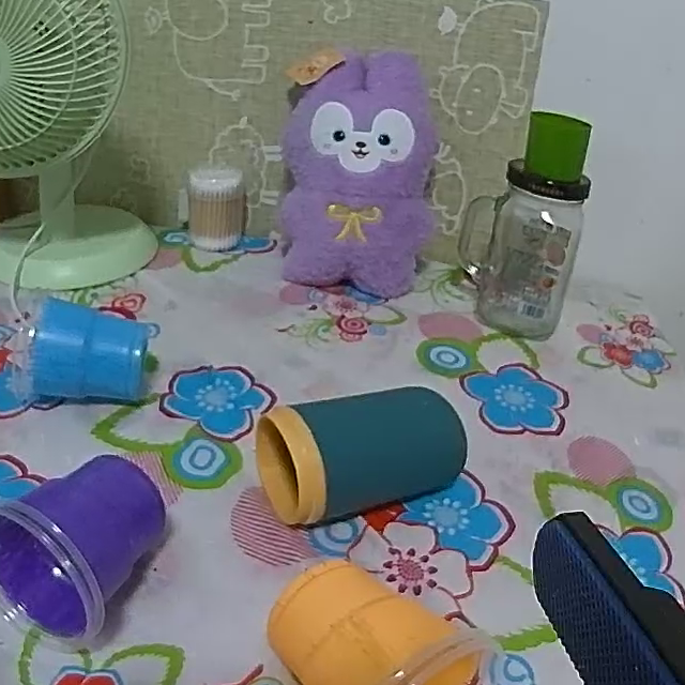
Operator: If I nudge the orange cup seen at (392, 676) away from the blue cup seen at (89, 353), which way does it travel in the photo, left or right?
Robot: right
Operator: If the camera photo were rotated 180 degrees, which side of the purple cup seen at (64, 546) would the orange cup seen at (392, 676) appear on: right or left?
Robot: left
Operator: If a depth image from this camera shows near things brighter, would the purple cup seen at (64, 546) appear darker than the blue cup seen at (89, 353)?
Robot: no
